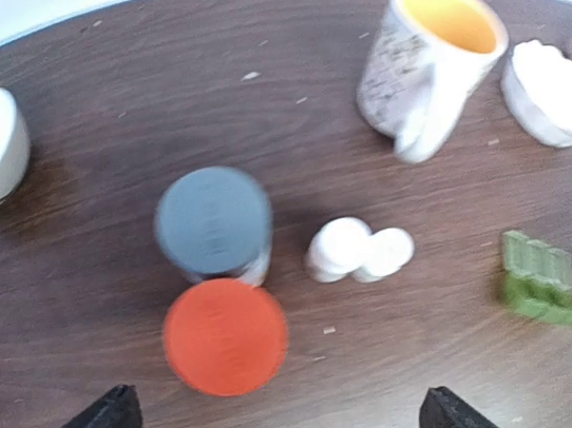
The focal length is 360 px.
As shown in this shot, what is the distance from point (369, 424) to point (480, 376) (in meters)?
0.102

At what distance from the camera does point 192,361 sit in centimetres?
13.8

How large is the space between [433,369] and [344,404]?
7.5 centimetres

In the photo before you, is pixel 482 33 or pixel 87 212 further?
pixel 87 212

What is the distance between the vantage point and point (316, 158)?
0.295 meters

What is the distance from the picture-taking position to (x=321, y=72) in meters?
0.329

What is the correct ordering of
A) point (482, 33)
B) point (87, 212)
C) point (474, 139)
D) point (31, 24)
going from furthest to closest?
1. point (31, 24)
2. point (474, 139)
3. point (87, 212)
4. point (482, 33)

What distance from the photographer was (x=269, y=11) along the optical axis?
1.174 feet

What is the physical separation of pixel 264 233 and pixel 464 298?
0.198 metres

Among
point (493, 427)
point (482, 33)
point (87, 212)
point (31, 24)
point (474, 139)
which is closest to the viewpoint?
point (493, 427)

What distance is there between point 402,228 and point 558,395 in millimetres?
230

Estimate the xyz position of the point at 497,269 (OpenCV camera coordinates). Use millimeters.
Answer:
(187, 47, 273)

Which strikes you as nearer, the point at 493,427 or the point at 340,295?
the point at 493,427

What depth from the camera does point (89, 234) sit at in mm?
260

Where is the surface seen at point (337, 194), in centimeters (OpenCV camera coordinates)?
(4.1, -1.6, 28.5)

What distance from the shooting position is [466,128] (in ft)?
1.052

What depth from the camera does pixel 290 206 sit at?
0.916 feet

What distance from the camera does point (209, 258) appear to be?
153mm

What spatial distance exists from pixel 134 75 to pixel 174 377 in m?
0.282

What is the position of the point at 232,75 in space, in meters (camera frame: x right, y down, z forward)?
(-0.050, -0.133, 0.321)

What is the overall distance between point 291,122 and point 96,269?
205 mm

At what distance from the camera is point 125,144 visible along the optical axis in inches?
11.37

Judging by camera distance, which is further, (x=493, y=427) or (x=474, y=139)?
(x=474, y=139)
